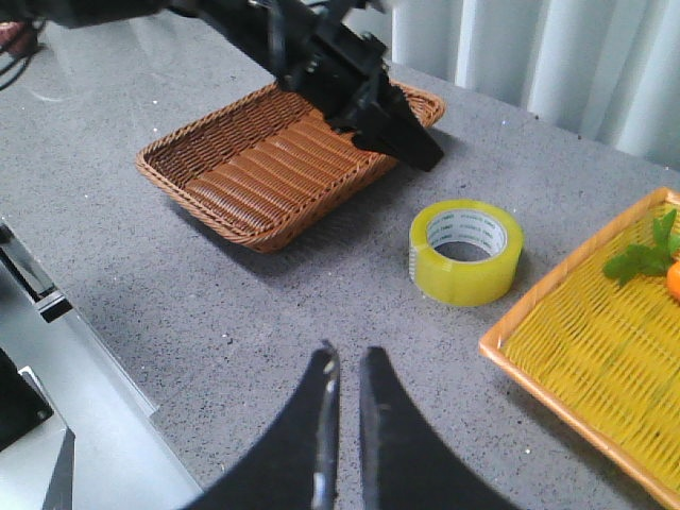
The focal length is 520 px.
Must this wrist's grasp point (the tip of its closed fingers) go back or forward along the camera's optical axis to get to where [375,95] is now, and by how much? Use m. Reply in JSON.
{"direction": "forward", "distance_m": 0.261}

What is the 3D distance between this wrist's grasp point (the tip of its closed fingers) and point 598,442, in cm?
29.5

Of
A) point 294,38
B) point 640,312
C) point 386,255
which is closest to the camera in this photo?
point 294,38

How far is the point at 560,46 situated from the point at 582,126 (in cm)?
12.0

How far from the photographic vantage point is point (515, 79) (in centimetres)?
76.6

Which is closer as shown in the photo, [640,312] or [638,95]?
[640,312]

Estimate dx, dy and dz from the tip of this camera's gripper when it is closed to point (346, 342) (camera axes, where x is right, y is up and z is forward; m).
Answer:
(0.002, -0.063, 0.380)

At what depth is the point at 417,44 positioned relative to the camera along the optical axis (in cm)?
84.9

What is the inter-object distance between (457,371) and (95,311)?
374mm

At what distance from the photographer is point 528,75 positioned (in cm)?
75.2

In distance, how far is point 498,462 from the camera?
40.7cm

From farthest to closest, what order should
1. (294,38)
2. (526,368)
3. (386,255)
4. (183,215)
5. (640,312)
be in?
(183,215) → (386,255) → (640,312) → (526,368) → (294,38)

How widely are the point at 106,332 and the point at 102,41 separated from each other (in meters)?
0.751

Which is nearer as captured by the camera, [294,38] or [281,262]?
[294,38]

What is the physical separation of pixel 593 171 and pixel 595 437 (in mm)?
400

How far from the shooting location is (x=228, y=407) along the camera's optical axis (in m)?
0.460

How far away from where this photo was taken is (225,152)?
2.295 ft

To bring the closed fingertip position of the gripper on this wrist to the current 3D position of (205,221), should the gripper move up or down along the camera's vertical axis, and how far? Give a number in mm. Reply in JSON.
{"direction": "up", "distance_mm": 55}

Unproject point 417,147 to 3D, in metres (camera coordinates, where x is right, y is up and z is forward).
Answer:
(0.059, 0.078, 0.421)

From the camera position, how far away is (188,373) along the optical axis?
487 mm

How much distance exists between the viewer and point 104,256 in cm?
60.6

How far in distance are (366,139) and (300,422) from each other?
33.9cm

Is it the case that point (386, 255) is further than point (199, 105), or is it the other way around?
point (199, 105)

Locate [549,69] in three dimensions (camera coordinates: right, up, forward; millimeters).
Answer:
(279, 237, 712)

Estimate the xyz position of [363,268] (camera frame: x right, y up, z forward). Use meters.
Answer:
(0.021, -0.026, 0.563)

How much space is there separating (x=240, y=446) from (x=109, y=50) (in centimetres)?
87.3

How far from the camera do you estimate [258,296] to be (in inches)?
21.48
